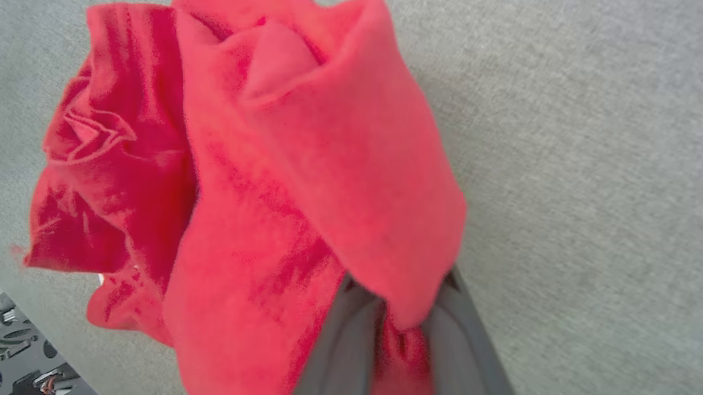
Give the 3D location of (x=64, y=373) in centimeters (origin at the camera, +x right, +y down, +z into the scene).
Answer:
(-35.6, 22.0, 51.1)

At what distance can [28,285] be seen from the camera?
0.254m

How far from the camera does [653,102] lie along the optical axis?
143 mm

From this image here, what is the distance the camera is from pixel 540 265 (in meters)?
0.147

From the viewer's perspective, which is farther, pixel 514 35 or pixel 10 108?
pixel 10 108

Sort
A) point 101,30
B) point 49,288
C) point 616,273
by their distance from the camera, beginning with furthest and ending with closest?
point 49,288, point 101,30, point 616,273

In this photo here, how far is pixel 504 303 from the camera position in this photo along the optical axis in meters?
0.150

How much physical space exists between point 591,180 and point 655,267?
0.040 metres

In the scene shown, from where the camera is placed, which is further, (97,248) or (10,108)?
(10,108)

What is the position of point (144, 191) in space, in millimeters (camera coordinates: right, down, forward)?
(-77, -2, 156)

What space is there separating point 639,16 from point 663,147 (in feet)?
0.188

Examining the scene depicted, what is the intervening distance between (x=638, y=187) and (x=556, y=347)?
70 mm

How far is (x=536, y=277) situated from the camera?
0.147 metres

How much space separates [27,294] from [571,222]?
307mm

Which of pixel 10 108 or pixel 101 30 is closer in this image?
pixel 101 30

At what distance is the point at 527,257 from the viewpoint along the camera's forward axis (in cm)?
14.9

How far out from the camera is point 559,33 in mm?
159

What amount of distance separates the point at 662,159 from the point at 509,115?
61mm

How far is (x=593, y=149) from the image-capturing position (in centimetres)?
14.7

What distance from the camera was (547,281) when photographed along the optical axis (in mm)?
146

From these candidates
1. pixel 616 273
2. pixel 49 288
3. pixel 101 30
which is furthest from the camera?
pixel 49 288

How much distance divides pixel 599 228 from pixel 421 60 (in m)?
0.104

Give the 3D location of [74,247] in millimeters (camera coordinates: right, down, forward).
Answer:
(-115, 21, 174)
